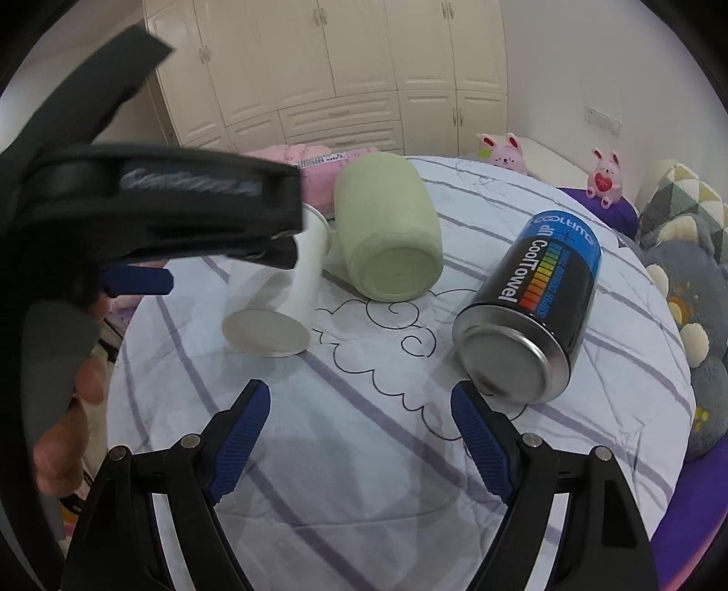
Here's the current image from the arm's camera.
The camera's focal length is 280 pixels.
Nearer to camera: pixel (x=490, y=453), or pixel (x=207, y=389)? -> pixel (x=490, y=453)
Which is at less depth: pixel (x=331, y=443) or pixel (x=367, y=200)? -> pixel (x=331, y=443)
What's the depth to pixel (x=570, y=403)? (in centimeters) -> 11.8
